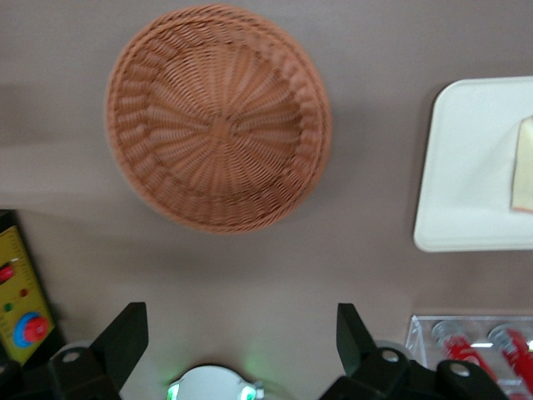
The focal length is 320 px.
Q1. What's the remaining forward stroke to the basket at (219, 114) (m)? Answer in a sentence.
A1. To be level with the basket at (219, 114), the gripper must still advance 0.311 meters.

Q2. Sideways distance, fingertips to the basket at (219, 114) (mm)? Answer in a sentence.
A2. Compared with the fingertips, the basket at (219, 114) sits off to the side by 55 millimeters to the left.

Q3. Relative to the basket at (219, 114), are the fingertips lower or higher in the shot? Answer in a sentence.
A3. The fingertips are lower in the shot.

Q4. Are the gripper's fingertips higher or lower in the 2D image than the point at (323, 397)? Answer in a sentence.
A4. In the 2D image, the gripper's fingertips appear higher than the point at (323, 397).

